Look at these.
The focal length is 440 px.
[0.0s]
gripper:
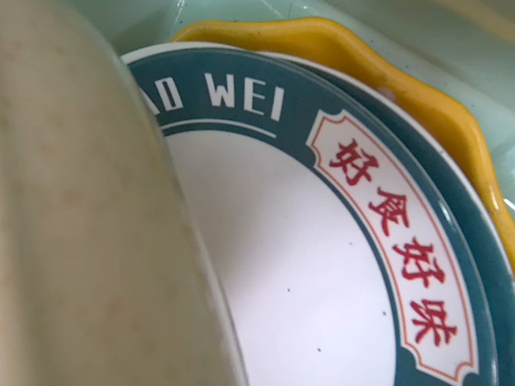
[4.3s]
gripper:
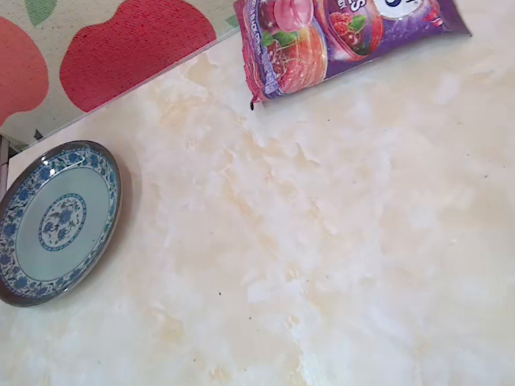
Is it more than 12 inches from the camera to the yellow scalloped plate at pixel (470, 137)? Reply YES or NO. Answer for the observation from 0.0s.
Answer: NO
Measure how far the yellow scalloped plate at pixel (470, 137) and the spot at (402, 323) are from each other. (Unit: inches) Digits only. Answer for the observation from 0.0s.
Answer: 2.1
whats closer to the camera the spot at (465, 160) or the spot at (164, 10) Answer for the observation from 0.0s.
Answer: spot at (465, 160)
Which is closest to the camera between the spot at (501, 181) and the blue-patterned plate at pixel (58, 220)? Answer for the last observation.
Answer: spot at (501, 181)
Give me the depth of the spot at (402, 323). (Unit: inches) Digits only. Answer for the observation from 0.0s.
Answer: 5.2
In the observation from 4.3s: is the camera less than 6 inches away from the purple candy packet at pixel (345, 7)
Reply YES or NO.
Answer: NO
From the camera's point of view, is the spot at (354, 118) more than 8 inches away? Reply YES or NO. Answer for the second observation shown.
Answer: YES
